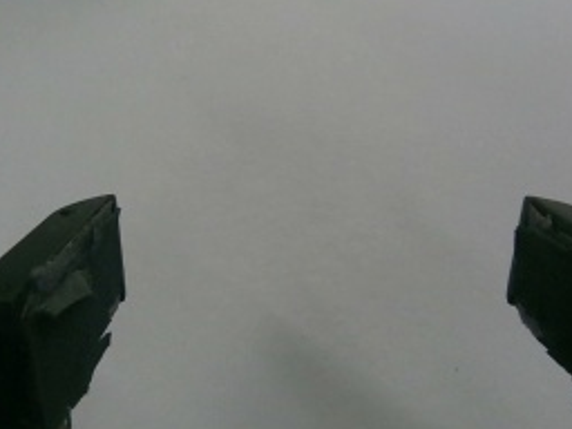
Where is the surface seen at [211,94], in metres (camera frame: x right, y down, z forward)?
(-0.032, -0.050, 0.202)

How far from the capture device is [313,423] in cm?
14.6

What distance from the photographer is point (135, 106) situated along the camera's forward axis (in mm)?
195

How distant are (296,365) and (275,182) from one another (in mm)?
67

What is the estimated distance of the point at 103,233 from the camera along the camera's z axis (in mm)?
89

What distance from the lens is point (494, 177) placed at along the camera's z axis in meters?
0.20

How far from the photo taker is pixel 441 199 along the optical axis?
188 millimetres

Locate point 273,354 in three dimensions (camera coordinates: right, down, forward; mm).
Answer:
(-4, 44, 154)

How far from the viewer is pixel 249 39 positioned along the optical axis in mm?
220

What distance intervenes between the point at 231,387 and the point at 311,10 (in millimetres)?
178

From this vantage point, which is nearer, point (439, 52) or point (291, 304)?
point (291, 304)

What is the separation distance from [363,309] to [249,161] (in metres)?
0.07

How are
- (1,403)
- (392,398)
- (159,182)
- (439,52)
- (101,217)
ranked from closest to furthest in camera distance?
(1,403)
(101,217)
(392,398)
(159,182)
(439,52)

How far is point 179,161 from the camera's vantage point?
7.24 inches

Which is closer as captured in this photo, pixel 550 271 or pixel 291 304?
pixel 550 271

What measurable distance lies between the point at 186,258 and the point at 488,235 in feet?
0.36

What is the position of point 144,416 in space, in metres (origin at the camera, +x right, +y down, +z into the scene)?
(-0.041, 0.059, 0.141)

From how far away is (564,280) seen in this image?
80 mm

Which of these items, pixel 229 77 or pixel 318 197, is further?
pixel 229 77

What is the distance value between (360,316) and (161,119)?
10.8 cm

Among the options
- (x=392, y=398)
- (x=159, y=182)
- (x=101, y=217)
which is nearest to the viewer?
(x=101, y=217)

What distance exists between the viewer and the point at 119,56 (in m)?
0.21

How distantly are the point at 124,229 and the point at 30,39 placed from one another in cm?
10.7
